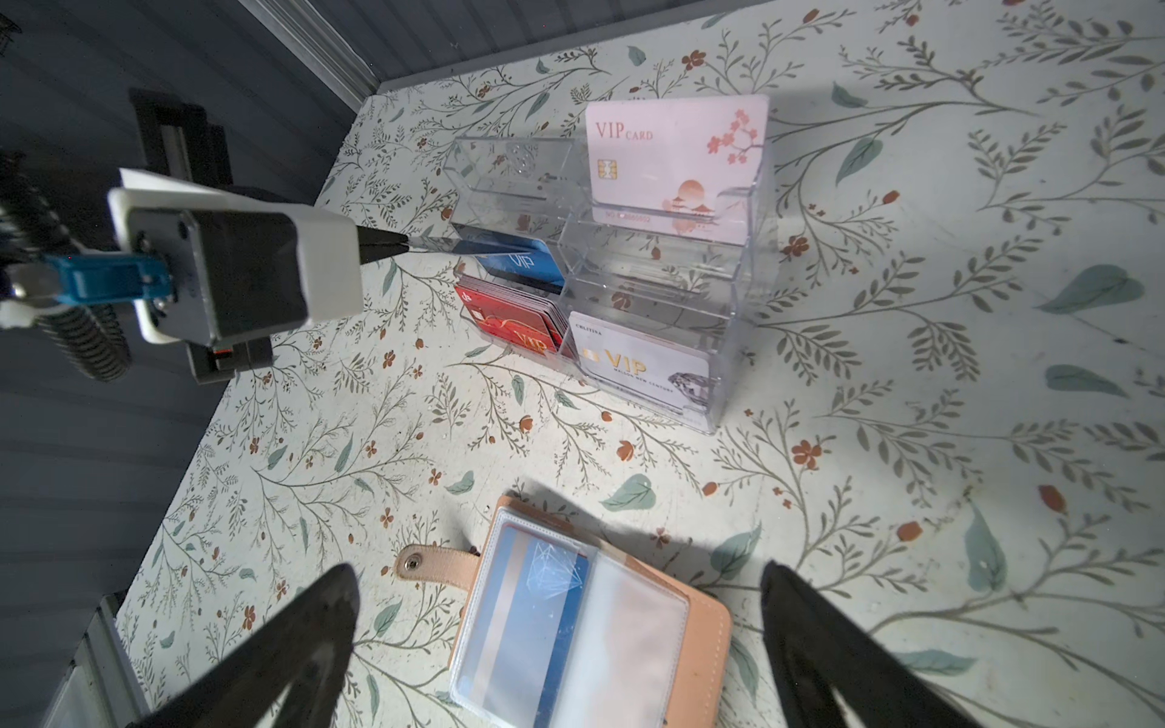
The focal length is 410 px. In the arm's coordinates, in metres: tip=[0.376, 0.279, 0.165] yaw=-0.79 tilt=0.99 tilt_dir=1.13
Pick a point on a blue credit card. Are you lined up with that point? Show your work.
Blue credit card: pixel (531, 597)
Going straight down, the gripper lands at: (689, 569)
Offset right in the image ≈ -0.085 m
Offset up in the image ≈ -0.013 m
Image right, in the arm's axes = (cos(yaw), sin(yaw)) = (cos(-0.79), sin(-0.79)) = (0.704, -0.710)
Image up, in the arm's axes = (-sin(yaw), cos(yaw)) = (0.710, 0.704)
Move = offset right × image right + offset up × image up = -0.085 × (0.704, -0.710) + (-0.013) × (0.710, 0.704) = (-0.069, 0.051) m
New position = tip + move = (0.376, 0.279) + (-0.069, 0.051) = (0.307, 0.330) m
Length of the move = √((-0.069)² + 0.051²) = 0.086 m
Lined up (within 0.02 m)? 0.086 ≥ 0.02, so no
